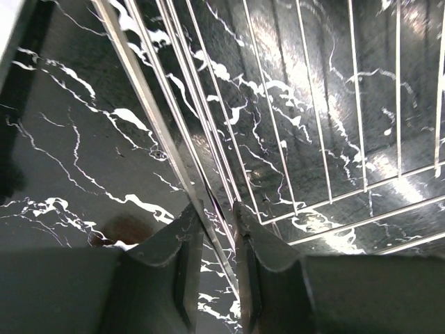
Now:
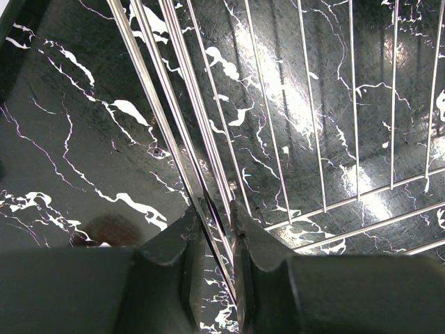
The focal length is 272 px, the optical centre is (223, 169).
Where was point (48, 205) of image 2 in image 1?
[65, 209]
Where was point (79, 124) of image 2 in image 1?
[85, 133]
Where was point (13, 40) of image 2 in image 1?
[20, 63]
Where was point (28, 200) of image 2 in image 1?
[47, 205]
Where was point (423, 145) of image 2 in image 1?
[429, 128]
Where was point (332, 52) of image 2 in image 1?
[321, 44]
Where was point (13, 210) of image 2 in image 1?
[36, 215]
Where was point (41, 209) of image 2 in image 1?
[60, 212]
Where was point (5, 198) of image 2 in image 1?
[28, 204]
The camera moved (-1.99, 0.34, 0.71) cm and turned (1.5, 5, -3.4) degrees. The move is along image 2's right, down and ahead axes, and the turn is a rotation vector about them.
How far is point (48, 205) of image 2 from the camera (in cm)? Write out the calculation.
In image 1: (65, 209)
Lens distortion: small
Without the rotation = (65, 209) rotated by (-1.5, -5, 3.4) degrees = (28, 208)
Parallax in x = 28 - 48 = -20 px
Pixels from centre = 28 - 223 = -195 px
Depth = (focal length · move right - pixels from centre · move ahead) / parallax = (272 · (-1.99) - (-195) · 0.71) / (-20) = (-541.28 - (-138.45)) / (-20) = -402.83 / (-20) = 20.1 cm
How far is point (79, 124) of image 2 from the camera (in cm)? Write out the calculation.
In image 1: (85, 133)
Lens distortion: small
Without the rotation = (85, 133) rotated by (-1.5, -5, 3.4) degrees = (57, 129)
Parallax in x = 57 - 79 = -22 px
Pixels from centre = 57 - 223 = -166 px
Depth = (focal length · move right - pixels from centre · move ahead) / parallax = (272 · (-1.99) - (-166) · 0.71) / (-22) = (-541.28 - (-117.86)) / (-22) = -423.42 / (-22) = 19.2 cm
